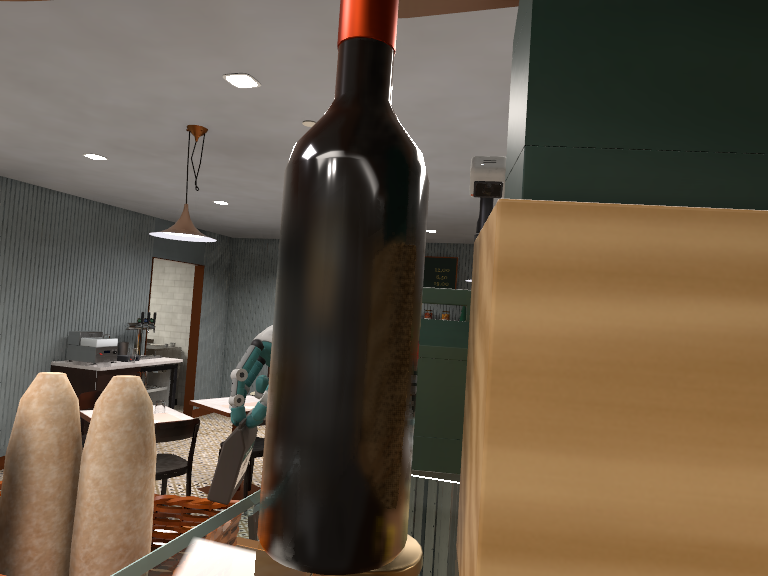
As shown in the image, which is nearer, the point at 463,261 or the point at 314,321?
the point at 314,321

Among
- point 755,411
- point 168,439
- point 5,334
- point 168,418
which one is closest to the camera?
point 755,411

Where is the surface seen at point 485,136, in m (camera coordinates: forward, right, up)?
(2.800, 0.533, 0.795)

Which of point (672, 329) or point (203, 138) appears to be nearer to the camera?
point (672, 329)

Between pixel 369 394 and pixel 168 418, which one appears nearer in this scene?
pixel 369 394

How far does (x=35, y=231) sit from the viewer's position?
4943 mm

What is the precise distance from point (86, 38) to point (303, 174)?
2162mm

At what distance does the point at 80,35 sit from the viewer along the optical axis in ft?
6.517

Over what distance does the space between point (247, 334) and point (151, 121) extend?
5.208 m

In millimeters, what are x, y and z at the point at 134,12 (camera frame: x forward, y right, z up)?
(1800, -842, 929)

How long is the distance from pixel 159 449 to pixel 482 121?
4939 millimetres

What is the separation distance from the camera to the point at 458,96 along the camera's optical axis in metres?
2.313

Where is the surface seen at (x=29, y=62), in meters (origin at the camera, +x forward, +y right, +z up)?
(2.254, -1.498, 0.953)

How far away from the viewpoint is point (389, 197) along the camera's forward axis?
1.091ft

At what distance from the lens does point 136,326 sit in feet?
19.414

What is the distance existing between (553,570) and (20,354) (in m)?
5.759

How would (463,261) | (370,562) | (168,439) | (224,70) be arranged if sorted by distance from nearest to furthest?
(370,562) < (224,70) < (168,439) < (463,261)

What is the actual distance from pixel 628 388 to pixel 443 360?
12.72 inches

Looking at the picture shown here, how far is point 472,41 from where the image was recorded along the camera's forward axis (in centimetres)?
184.3

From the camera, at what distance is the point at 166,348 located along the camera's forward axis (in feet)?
25.697

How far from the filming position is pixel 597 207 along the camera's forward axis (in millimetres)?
236

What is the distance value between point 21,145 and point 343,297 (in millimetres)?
4164

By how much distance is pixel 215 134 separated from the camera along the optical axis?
3.067 meters
